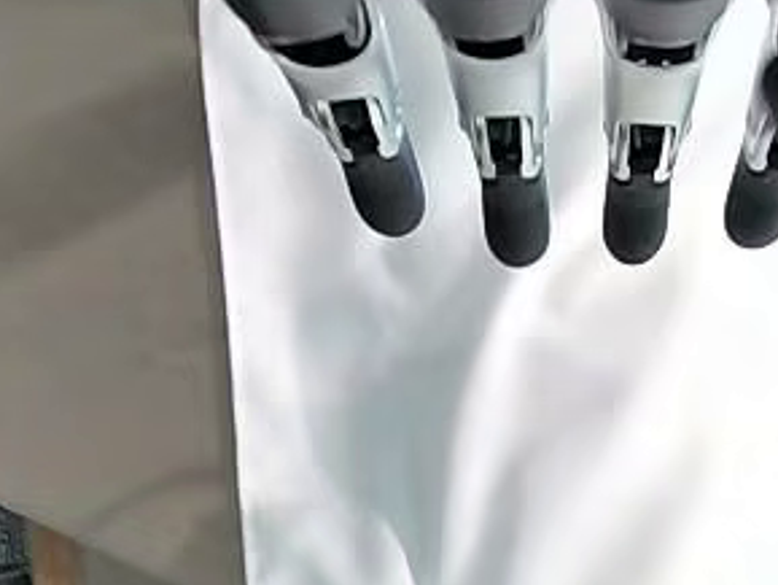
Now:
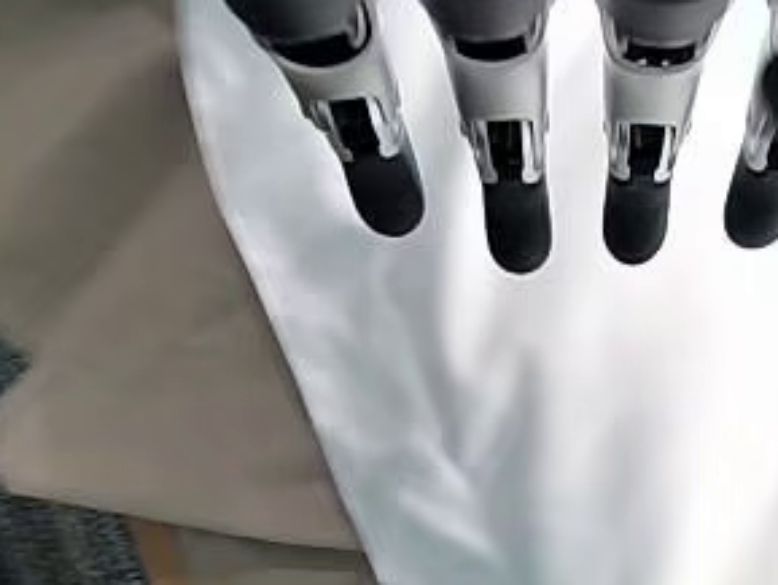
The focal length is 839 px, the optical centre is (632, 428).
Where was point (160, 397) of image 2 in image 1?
[100, 404]
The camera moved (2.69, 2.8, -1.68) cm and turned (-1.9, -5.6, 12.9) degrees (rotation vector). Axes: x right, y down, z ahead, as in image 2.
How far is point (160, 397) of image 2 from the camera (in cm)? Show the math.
Match in image 1: (100, 404)
Lens distortion: small
Corrected for the turn = (100, 404) rotated by (1.9, 5.6, -12.9) degrees = (213, 482)
Disparity in y = 482 - 397 = 85 px
Pixels from centre = 482 - 428 = 54 px
Depth = (focal length · move down - pixels from centre · move ahead) / disparity = (839 · 2.8 - 54 · (-1.68)) / 85 = (2349.2 - (-90.72)) / 85 = 2439.92 / 85 = 28.7 cm
